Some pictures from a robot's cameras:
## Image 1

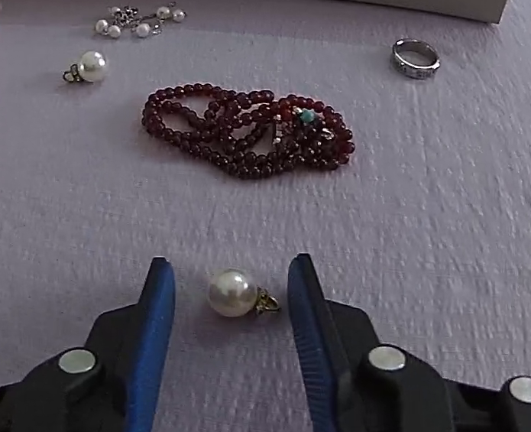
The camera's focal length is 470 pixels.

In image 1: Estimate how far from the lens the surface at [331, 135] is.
6.1 inches
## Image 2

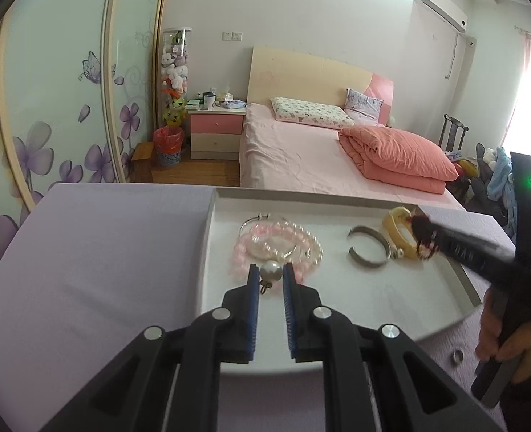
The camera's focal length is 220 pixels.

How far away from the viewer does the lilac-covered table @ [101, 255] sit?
8.0 inches
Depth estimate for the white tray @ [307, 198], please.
11.5 inches
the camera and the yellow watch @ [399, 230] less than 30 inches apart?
yes
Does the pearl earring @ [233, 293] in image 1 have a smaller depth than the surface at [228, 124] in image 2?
yes
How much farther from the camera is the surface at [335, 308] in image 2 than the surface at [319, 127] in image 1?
1.7 inches
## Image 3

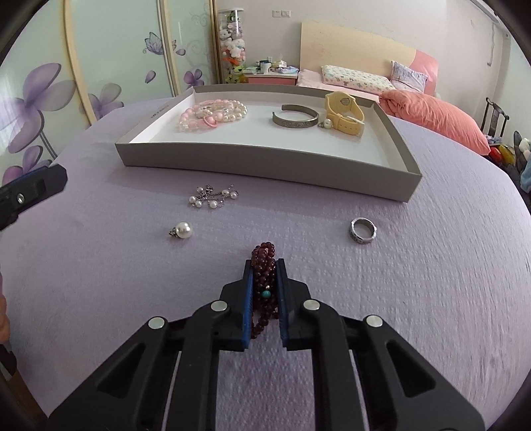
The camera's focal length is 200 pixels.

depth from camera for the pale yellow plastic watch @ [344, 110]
10.6 inches
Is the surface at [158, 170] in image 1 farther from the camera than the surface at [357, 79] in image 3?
no
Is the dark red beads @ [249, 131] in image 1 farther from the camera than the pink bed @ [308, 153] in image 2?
no
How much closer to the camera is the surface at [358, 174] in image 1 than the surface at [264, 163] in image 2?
35.3 inches
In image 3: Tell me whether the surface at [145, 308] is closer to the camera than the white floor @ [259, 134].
yes
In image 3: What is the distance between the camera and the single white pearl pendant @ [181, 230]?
5.6 inches
